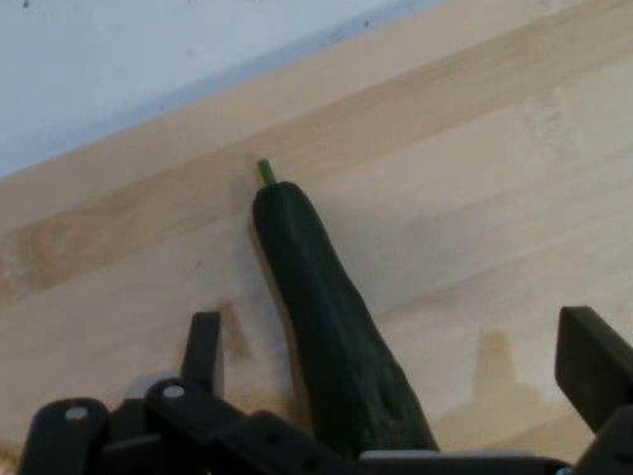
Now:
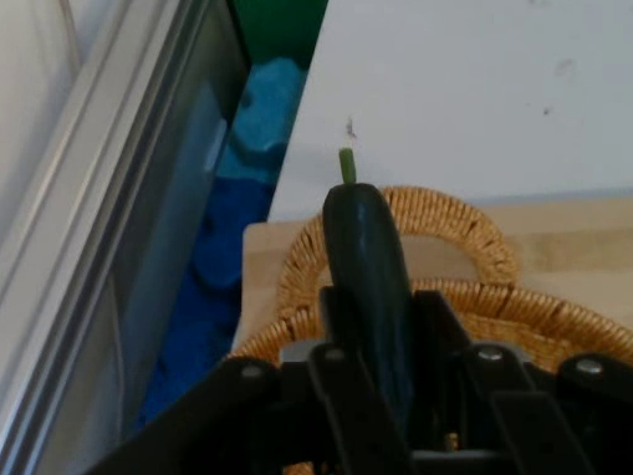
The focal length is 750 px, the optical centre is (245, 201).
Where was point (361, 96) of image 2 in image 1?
out of view
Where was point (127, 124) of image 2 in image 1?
out of view
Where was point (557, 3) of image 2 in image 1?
out of view
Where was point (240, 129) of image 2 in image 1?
out of view
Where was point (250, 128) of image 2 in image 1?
out of view
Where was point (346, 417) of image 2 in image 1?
on the gripper
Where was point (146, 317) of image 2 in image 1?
out of view
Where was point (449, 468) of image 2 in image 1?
on the gripper
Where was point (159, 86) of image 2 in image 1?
out of view
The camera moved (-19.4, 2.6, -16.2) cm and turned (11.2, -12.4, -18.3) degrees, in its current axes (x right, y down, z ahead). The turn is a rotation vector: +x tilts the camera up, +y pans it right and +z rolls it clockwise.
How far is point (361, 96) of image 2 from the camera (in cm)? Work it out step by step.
In image 1: out of view, so can't triangulate
Depth: about 52.3 cm
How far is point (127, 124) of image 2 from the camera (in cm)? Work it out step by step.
In image 1: out of view, so can't triangulate
Depth: about 57.7 cm
